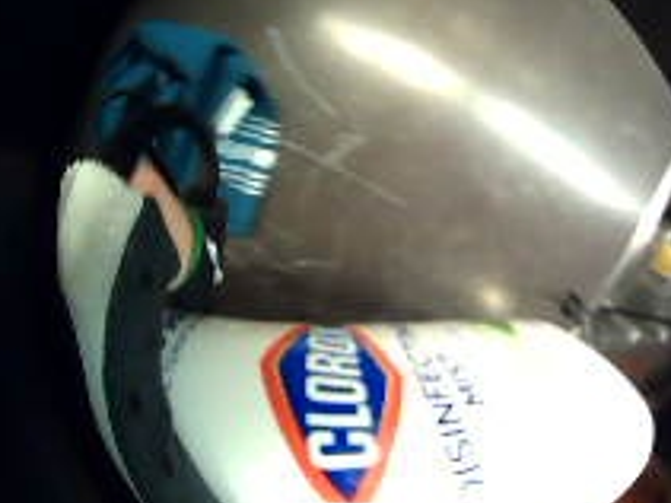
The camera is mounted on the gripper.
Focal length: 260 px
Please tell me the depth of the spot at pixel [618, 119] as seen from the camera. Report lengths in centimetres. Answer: 14.1
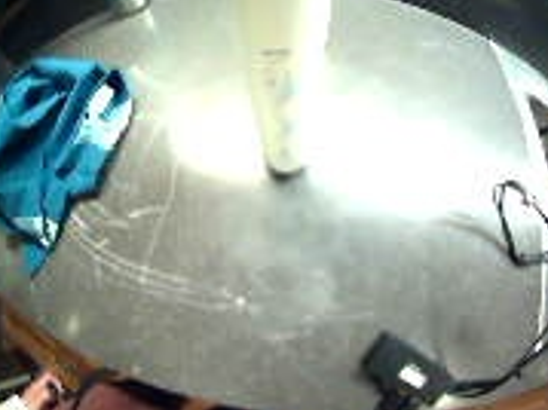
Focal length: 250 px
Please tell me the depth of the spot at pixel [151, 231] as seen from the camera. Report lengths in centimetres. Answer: 22.1
